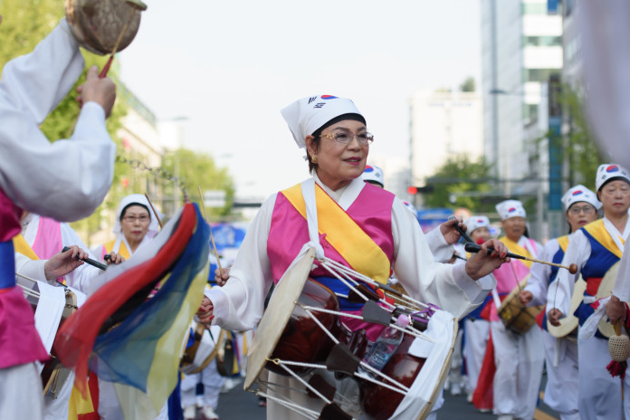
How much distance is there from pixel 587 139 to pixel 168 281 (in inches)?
1433

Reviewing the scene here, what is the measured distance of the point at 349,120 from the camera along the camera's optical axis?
5275 mm

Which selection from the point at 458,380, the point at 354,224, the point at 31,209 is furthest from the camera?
the point at 458,380

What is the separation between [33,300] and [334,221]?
1912 mm

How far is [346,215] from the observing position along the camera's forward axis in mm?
5038

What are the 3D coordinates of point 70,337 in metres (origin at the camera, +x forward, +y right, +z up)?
(3.32, -0.75, -0.39)

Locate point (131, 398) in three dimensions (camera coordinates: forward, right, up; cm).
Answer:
(359, -61, -63)

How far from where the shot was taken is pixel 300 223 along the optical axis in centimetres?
506

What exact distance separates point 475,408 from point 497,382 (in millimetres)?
2220

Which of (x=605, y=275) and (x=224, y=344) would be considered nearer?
(x=605, y=275)

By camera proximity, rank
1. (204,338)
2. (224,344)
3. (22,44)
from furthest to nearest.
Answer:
(22,44)
(224,344)
(204,338)

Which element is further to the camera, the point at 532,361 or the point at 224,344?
the point at 224,344

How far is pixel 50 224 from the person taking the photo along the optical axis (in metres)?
7.55

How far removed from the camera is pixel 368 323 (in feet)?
15.1

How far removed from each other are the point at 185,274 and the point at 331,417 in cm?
118

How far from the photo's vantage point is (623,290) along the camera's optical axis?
575cm

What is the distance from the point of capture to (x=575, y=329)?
28.9 feet

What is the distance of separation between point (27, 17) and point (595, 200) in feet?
70.5

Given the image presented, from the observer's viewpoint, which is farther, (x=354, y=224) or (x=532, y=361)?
(x=532, y=361)

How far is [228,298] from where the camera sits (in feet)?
16.0

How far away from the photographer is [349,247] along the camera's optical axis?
4.94m

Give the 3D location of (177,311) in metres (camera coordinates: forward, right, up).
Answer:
(3.62, -0.46, -0.34)

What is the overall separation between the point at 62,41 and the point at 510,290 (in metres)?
9.91
